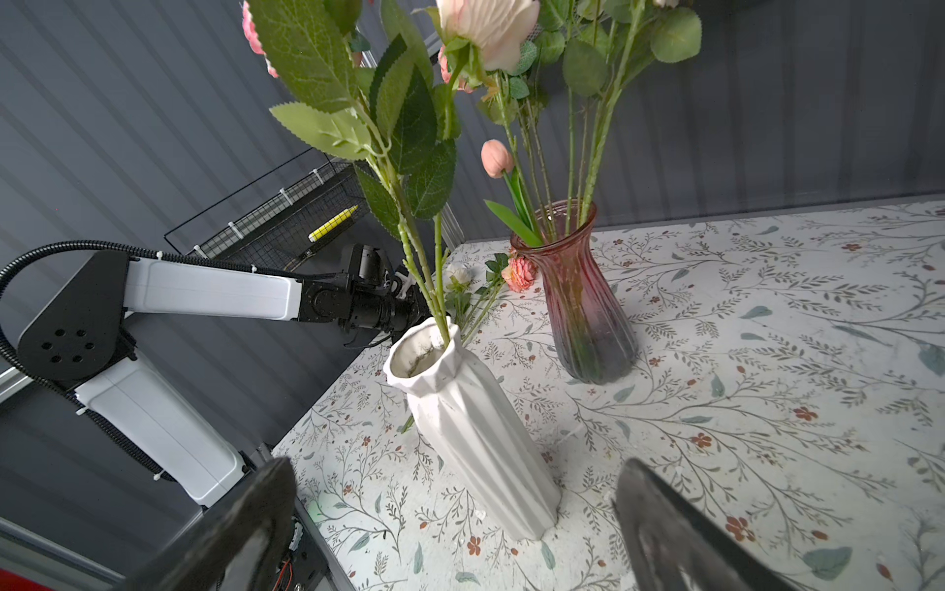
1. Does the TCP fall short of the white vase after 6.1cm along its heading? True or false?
True.
